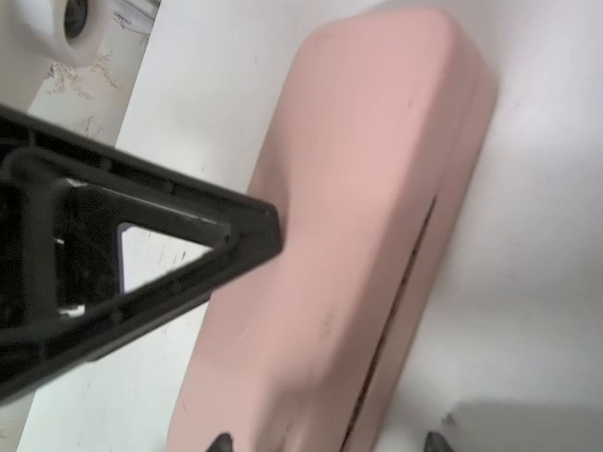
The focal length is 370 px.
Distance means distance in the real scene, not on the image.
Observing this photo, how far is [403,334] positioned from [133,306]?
0.072 metres

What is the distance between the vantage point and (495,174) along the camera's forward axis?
97 mm

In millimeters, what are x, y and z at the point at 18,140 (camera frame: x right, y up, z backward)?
(-70, 20, -97)

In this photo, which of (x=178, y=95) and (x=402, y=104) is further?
(x=178, y=95)

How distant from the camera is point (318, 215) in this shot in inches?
3.99

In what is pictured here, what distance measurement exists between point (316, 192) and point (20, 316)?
0.257 feet

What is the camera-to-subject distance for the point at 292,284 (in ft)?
0.335

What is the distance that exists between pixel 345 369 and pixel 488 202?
55 millimetres

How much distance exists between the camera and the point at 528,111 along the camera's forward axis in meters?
0.095

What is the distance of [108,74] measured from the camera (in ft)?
1.611

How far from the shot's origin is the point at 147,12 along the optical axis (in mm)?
484

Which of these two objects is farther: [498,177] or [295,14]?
[295,14]

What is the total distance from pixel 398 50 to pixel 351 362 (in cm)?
7.6

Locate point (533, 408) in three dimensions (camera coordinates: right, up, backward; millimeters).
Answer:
(51, -37, -78)

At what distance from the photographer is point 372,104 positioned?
3.92 inches

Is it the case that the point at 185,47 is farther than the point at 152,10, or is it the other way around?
the point at 152,10

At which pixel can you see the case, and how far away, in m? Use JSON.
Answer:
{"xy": [361, 200], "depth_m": 0.094}

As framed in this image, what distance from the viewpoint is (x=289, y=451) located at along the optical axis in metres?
0.091
